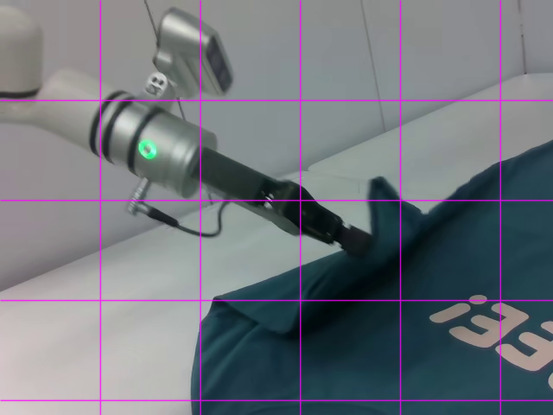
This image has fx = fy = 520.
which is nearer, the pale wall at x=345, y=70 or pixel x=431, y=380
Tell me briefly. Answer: That's pixel x=431, y=380.
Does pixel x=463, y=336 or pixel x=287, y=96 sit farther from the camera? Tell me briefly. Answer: I'd go with pixel x=287, y=96.
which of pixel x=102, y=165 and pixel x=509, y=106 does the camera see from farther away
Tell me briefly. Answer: Pixel x=509, y=106.
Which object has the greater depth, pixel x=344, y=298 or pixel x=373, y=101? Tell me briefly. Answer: Pixel x=373, y=101.
